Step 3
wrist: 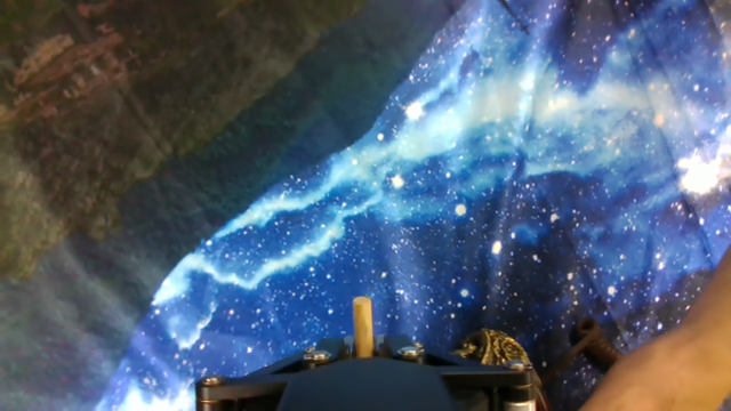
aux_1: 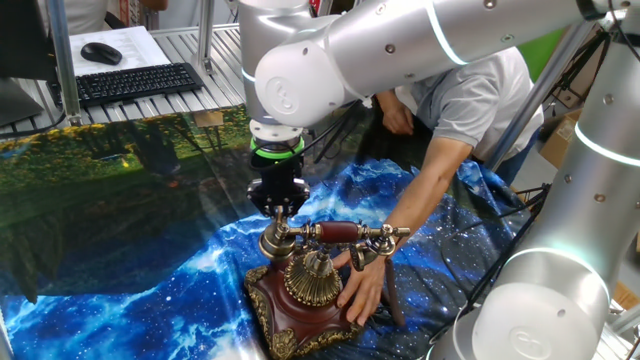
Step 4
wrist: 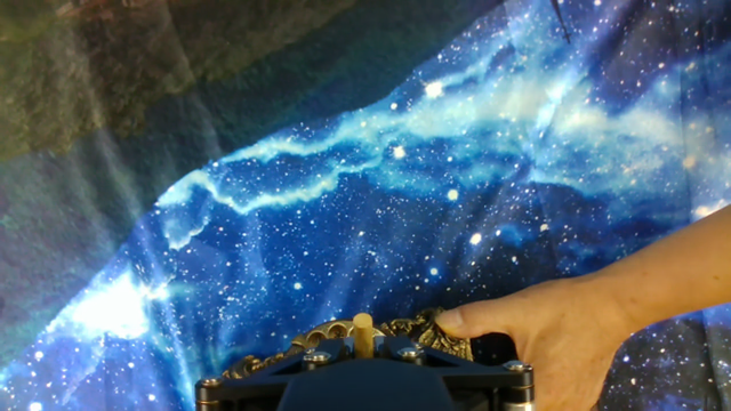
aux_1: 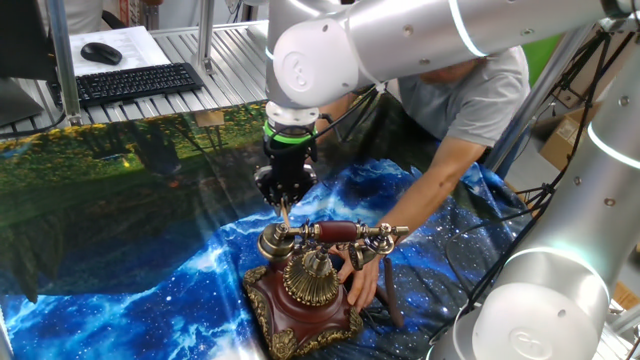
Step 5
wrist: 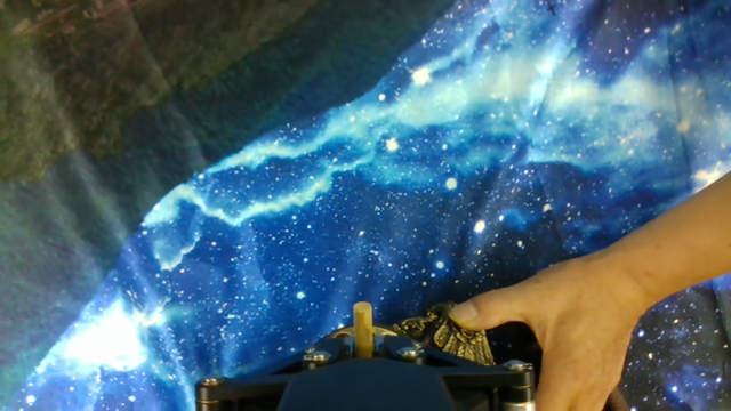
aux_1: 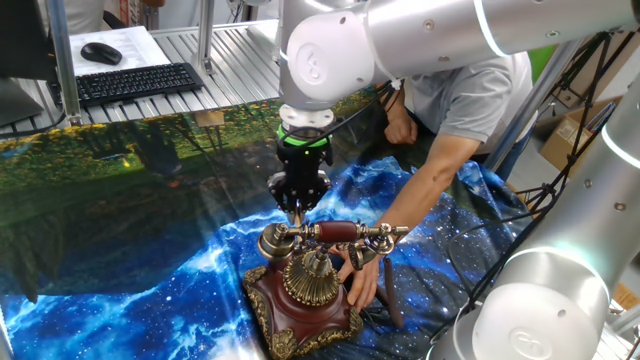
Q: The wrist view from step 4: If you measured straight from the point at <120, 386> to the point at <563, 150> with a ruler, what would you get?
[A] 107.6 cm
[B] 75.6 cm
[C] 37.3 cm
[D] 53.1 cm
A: C
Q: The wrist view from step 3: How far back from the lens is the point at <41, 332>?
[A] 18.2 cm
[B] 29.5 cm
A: B
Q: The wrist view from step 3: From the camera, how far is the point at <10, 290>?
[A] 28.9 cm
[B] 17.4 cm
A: A
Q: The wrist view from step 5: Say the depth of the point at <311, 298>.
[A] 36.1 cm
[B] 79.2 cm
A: A
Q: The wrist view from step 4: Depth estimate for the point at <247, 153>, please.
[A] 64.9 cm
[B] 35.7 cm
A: B
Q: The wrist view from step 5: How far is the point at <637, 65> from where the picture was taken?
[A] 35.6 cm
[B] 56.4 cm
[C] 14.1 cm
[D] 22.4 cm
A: A
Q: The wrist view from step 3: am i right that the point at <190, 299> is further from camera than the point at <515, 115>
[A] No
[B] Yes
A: A
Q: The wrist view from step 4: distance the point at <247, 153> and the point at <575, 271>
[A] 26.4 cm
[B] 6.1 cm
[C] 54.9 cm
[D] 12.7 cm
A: A
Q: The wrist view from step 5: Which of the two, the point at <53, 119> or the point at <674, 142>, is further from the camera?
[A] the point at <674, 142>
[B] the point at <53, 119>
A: A
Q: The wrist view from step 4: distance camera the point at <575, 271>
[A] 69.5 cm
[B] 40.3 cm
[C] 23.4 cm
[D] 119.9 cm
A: B
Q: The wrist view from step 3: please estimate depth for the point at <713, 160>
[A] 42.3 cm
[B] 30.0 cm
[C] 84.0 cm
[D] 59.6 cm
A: A
